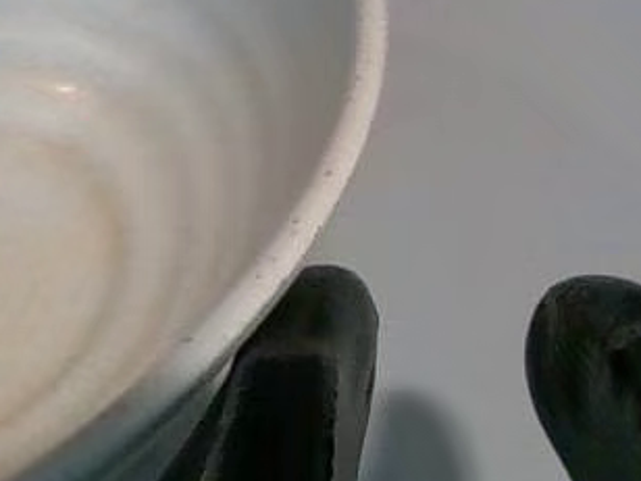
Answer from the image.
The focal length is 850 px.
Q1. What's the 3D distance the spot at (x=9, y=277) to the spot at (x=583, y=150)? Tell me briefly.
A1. About 105mm.

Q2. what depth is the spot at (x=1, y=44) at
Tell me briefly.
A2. It's roughly 153mm from the lens.

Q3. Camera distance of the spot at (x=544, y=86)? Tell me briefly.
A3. Roughly 171mm.

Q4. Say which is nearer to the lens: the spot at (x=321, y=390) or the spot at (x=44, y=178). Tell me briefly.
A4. The closer one is the spot at (x=321, y=390).

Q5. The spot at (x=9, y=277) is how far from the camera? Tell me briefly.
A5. It's roughly 137mm from the lens.

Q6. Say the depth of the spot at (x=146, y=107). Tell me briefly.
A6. The depth is 148mm.

